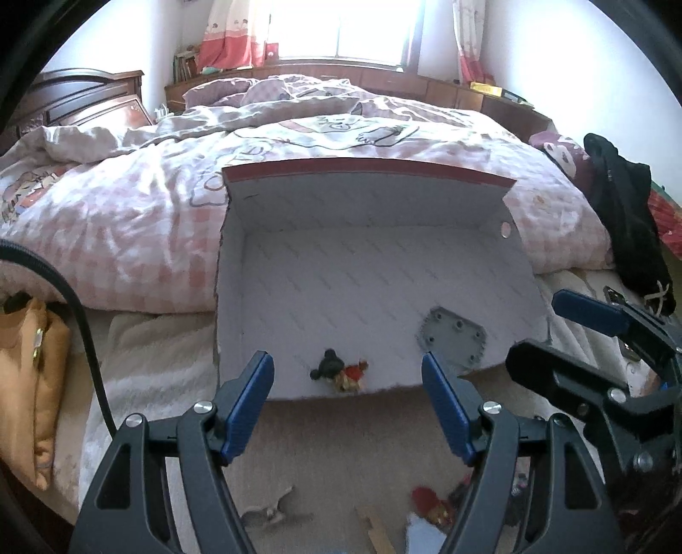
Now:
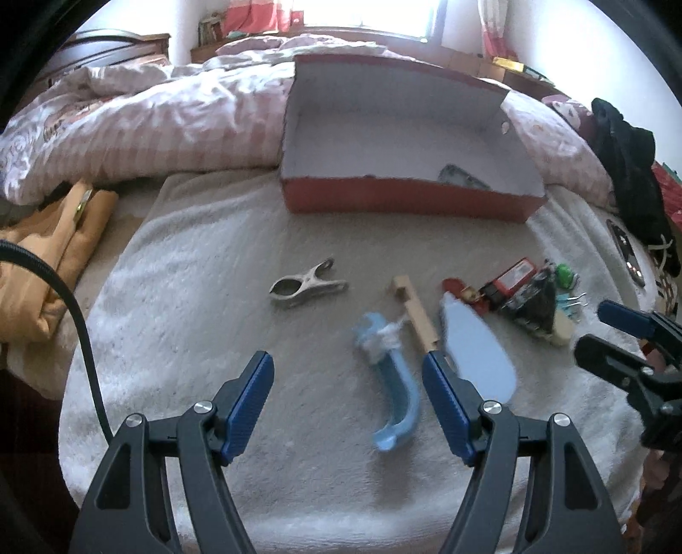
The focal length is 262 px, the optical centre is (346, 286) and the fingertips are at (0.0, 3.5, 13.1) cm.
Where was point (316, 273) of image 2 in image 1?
[279, 503]
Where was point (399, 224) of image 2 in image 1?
[369, 418]
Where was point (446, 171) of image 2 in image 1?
[432, 317]
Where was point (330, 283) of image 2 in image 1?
[296, 514]
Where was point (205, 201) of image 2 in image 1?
[154, 364]
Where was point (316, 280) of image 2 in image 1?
[282, 514]
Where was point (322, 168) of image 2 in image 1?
[276, 337]
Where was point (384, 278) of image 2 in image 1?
[349, 498]
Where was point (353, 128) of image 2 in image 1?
[312, 258]
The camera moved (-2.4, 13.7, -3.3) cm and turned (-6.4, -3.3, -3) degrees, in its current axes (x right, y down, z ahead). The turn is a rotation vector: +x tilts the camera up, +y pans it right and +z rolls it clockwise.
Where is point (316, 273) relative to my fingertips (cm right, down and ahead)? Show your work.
In image 1: (279, 503)
Lens distortion: too large to triangulate
Estimated depth ≈ 17.8 cm
Right of the camera = (x − centre x) × depth ÷ focal length = (316 − 346) × 17.8 ÷ 262 = -2.0 cm
Down from the camera = (y − centre y) × depth ÷ focal length = (273 − 286) × 17.8 ÷ 262 = -0.9 cm
From the fingertips = (right, down, depth) − fingertips = (-2.0, -0.9, 17.8) − (0.0, 3.5, 13.1) = (-2.0, -4.4, 4.7) cm
Between the fingers? no
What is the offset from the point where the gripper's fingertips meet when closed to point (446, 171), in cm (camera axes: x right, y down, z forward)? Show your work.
In image 1: (432, 317)
Lens distortion: too large to triangulate
Estimated depth ≈ 26.1 cm
Right of the camera ≈ 11.4 cm
Down from the camera ≈ -13.1 cm
From the fingertips = (right, down, depth) − fingertips = (11.4, -13.1, 26.1) − (0.0, 3.5, 13.1) = (11.4, -16.6, 13.0) cm
Between the fingers? no
